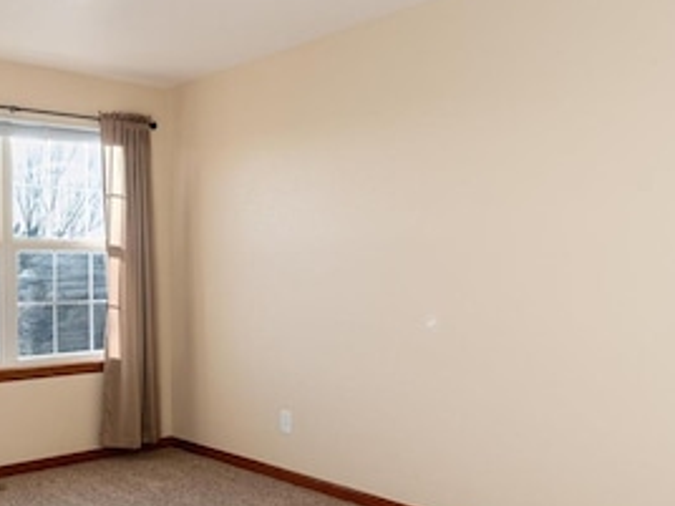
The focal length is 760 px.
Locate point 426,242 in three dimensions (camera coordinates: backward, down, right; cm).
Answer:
(-372, -5, 38)

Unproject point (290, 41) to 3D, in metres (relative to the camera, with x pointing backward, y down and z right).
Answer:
(-4.17, -1.14, -0.27)

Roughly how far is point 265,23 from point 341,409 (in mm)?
2004

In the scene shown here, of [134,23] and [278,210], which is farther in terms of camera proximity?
[278,210]

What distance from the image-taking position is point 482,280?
3536 millimetres

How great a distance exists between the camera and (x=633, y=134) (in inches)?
124

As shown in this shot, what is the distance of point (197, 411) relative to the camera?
482 cm

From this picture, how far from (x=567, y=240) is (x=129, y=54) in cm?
245

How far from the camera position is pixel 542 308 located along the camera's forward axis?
11.0 ft

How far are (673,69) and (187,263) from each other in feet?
9.47

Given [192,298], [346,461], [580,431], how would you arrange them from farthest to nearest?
1. [192,298]
2. [346,461]
3. [580,431]

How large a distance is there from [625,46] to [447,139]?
79cm

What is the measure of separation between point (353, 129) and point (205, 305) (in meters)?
1.53

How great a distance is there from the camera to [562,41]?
3.32 meters

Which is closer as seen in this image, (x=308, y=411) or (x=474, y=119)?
(x=474, y=119)

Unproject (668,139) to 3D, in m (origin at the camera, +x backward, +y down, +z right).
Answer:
(-3.07, -0.40, 1.12)

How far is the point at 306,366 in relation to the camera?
4.22 metres

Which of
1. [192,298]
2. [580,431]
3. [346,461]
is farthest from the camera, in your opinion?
[192,298]

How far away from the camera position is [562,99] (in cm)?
332

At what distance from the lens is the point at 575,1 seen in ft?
10.8

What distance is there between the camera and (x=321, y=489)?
13.4 feet

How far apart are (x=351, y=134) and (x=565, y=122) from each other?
108cm

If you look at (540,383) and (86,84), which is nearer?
(540,383)
